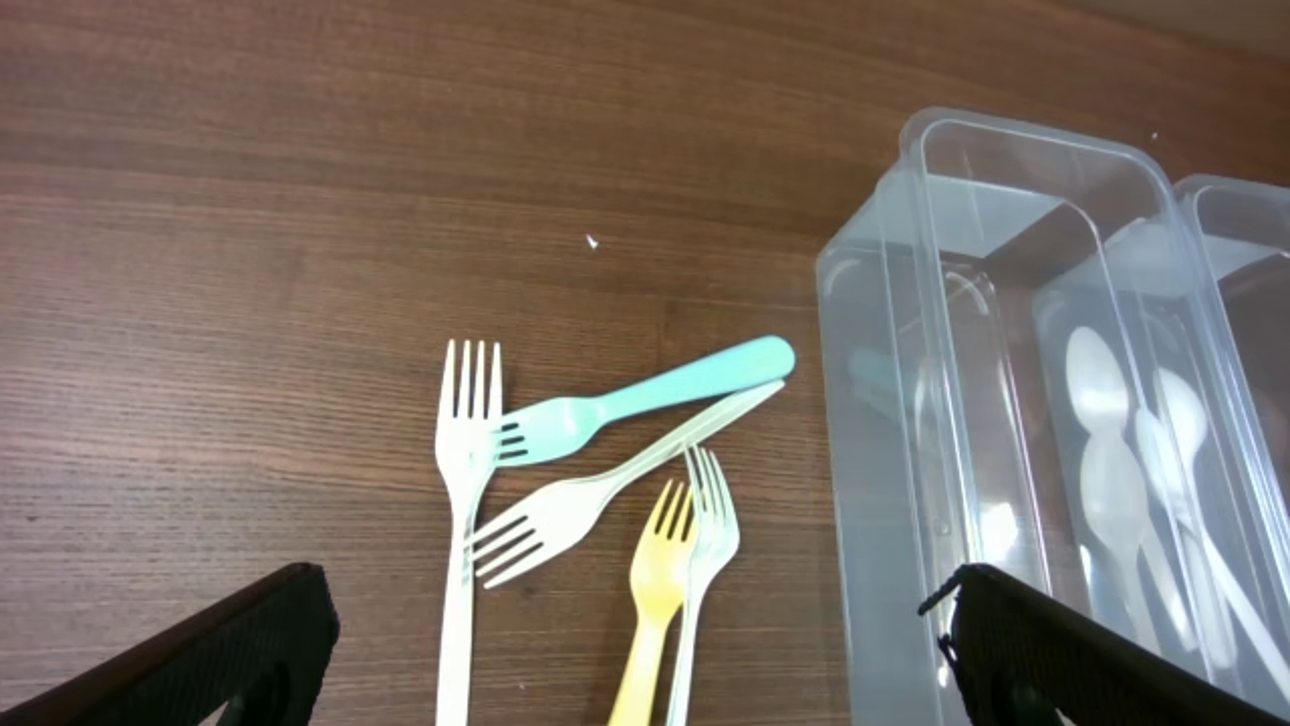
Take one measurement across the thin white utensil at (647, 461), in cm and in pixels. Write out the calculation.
Real size ≈ 15.5 cm
Opposite edges: (492, 555), (782, 381)
Size in pixels = √((782 − 492)² + (555 − 381)²) = 338 px
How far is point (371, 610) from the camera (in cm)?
24.8
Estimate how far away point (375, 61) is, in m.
0.33
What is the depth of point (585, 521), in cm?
27.3
